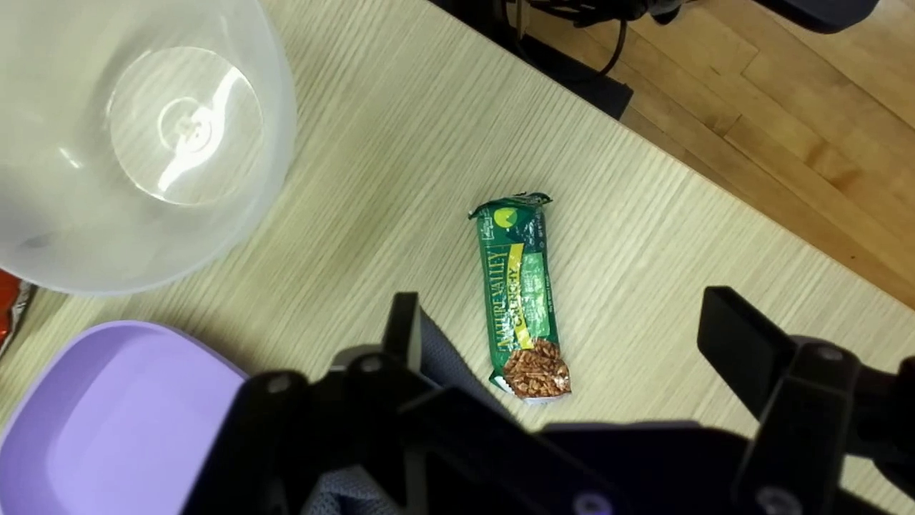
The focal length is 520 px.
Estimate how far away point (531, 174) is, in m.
0.344
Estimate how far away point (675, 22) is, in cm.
101.2
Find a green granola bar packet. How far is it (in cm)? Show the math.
Position in the image: (529, 365)
Edge pixels: (508, 196), (530, 403)
Size in pixels = sqrt((530 - 508)**2 + (403 - 196)**2) = 208 px
Real size ~ 13.2 cm
Distance from the camera = focal length * real size / size in pixels = 520 * 13.2 / 208 = 33.0 cm
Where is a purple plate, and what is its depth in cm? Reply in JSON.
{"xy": [112, 428], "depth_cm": 36.4}
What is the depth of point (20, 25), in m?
0.302
